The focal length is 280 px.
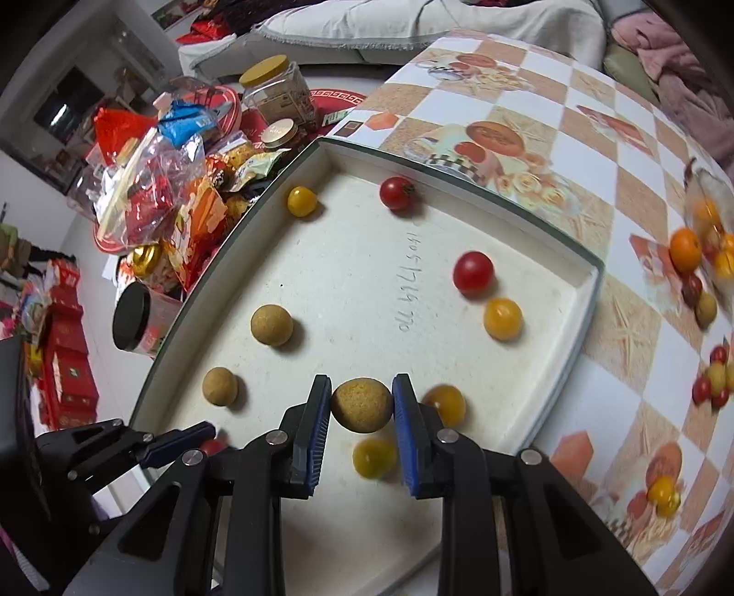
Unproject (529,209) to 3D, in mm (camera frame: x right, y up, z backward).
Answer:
(118, 72, -162)

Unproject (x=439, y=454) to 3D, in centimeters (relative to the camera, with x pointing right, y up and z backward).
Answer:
(2.3, -4.2, -7.4)

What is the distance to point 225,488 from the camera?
64 millimetres

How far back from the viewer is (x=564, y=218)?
152 millimetres

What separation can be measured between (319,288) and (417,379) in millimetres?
83

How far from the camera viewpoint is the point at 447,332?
151 millimetres

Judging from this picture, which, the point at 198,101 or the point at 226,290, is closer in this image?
the point at 226,290

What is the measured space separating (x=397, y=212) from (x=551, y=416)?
16.1 centimetres

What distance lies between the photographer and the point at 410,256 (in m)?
0.169

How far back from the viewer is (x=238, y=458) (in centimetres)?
7.3

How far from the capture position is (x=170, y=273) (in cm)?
46.2

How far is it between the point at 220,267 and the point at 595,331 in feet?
0.822

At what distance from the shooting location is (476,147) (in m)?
0.185

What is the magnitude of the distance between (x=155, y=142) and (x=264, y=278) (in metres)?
0.492

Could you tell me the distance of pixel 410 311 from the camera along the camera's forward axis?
0.522 feet

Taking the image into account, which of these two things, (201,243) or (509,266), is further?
(201,243)

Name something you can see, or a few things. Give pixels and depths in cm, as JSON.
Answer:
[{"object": "tan longan", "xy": [361, 405], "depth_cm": 10.9}, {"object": "checkered tablecloth", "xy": [597, 321], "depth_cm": 13.1}]

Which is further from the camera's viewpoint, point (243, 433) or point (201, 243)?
point (201, 243)
